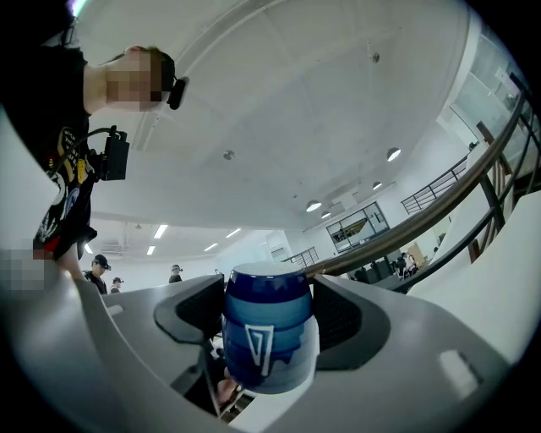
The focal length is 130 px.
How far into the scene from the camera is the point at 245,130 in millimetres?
2195

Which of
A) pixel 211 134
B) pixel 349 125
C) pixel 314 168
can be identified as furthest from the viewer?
pixel 314 168

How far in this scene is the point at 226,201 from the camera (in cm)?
301.7

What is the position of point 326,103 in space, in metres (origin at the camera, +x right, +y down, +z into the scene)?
(1.238, -2.410, 2.130)

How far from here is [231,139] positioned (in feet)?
7.36

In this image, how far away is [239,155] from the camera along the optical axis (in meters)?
2.60

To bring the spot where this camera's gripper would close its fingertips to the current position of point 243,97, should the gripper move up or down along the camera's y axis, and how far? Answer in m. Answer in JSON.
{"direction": "up", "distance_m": 1.994}

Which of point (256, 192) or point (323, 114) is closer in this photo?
point (323, 114)

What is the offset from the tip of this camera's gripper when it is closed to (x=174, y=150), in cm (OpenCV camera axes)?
(-175.2, -123.5, 178.3)

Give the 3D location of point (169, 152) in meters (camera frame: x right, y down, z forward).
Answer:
(-1.853, -1.136, 1.866)

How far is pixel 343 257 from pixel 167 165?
2821 mm

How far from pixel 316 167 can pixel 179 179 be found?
373.0 centimetres

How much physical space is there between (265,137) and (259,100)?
0.77m

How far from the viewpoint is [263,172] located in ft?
10.68

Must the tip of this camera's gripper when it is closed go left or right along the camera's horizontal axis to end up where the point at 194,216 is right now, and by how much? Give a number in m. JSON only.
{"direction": "left", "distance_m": 1.517}

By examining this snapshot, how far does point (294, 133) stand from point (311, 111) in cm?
61.4

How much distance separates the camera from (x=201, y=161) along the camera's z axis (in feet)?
7.66

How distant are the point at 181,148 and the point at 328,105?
3175 millimetres

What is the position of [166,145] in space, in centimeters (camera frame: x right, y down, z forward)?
(-183.3, -123.1, 174.4)

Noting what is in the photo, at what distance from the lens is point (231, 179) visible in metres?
3.06

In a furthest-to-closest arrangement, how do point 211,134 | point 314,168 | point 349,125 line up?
point 314,168 > point 349,125 > point 211,134

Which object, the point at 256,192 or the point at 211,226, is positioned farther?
the point at 256,192

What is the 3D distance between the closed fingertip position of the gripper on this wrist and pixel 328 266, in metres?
0.48

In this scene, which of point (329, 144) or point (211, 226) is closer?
point (211, 226)

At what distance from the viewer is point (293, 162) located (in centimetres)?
334.3

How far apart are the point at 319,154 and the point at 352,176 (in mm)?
2666

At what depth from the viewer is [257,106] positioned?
1.87 m
